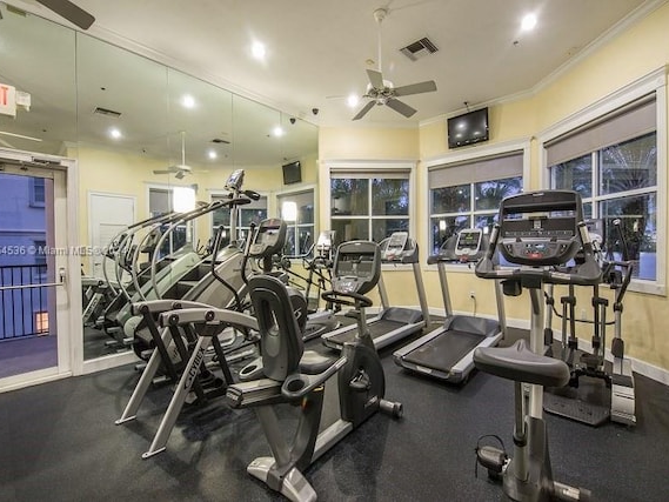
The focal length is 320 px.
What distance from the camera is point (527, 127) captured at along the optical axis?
4.93m

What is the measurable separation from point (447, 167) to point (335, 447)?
5.18 metres

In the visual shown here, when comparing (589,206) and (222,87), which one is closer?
(589,206)

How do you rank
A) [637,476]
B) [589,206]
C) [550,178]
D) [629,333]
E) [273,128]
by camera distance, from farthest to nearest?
1. [273,128]
2. [550,178]
3. [589,206]
4. [629,333]
5. [637,476]

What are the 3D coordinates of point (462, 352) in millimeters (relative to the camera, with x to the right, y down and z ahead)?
(1469, 1155, 3588)

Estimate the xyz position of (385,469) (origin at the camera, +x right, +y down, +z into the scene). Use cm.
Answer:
(32, 135, 196)

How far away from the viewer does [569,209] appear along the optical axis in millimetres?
1811

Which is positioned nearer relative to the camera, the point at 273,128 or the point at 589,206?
the point at 589,206

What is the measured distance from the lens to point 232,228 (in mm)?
3699

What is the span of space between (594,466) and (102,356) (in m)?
4.70

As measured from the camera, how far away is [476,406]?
274 centimetres

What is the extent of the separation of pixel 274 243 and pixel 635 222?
3.94 m

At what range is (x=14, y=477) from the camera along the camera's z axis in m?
2.03

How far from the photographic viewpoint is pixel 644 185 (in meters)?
3.28

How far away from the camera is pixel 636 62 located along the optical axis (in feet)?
10.7

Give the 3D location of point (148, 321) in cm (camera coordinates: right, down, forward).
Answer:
(-138, 53, 242)

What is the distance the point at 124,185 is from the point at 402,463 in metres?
4.42

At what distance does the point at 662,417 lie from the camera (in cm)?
243

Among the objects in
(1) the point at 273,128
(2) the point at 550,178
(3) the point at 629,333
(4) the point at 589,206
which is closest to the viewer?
(3) the point at 629,333

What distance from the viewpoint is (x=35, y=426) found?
2.59m

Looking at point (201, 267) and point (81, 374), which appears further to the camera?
point (201, 267)

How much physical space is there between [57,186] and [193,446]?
10.5ft

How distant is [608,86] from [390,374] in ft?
13.6
